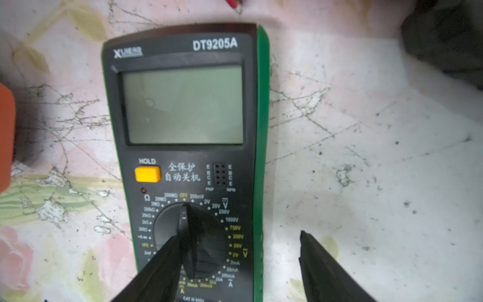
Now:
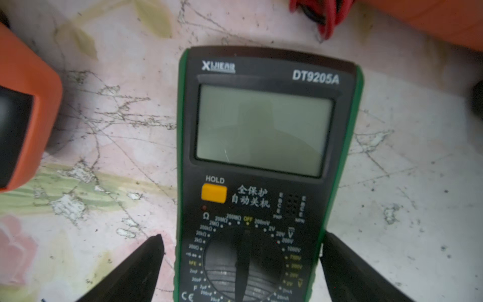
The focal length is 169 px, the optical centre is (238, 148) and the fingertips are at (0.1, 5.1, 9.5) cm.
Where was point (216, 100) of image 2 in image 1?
[136, 86]
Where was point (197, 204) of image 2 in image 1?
[137, 187]
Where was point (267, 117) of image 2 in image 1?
[183, 93]
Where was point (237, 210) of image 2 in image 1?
[172, 188]
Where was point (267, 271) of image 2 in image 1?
[212, 245]
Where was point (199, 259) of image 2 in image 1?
[150, 240]
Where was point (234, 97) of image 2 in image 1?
[151, 80]
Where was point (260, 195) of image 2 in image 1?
[189, 169]
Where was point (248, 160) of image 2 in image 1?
[174, 138]
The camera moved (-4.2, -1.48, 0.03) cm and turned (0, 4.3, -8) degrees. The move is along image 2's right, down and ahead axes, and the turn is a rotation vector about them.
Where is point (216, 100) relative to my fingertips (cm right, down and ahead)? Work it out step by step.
In image 1: (136, 86)
Lens distortion: small
With the camera's turn undone = (136, 86) rotated by (0, -4.3, 8) degrees = (128, 68)
Disparity in x = 128 - 216 = -88 px
Pixels from centre = 128 - 238 = -110 px
Depth = (focal length * move right - pixels from centre * move ahead) / disparity = (169 * (-4.2) - (-110) * 0.03) / (-88) = (-709.8 - (-3.3)) / (-88) = -706.5 / (-88) = 8.0 cm
Right of the camera = (x - centre x) * depth / focal length = (216 - 238) * 8.0 / 169 = -1.0 cm
Down from the camera = (y - centre y) * depth / focal length = (100 - 148) * 8.0 / 169 = -2.3 cm
From the fingertips = (right, down, depth) - fingertips = (-1.0, -2.3, 8.0) - (0.1, 5.1, 9.5) = (-1.1, -7.4, -1.5) cm
Would closing now pinch that exact spot? no
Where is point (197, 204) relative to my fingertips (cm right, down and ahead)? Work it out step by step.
In image 1: (137, 187)
Lens distortion: small
With the camera's turn undone = (137, 187) rotated by (0, -4.3, 8) degrees = (114, 173)
Disparity in x = 114 - 197 = -83 px
Pixels from centre = 114 - 238 = -124 px
Depth = (focal length * move right - pixels from centre * move ahead) / disparity = (169 * (-4.2) - (-124) * 0.03) / (-83) = (-709.8 - (-3.72)) / (-83) = -706.08 / (-83) = 8.5 cm
Right of the camera ~ -2.1 cm
Down from the camera ~ 2.6 cm
From the fingertips = (right, down, depth) - fingertips = (-2.1, 2.6, 8.5) - (0.1, 5.1, 9.5) = (-2.2, -2.5, -1.0) cm
Would closing now pinch that exact spot? no
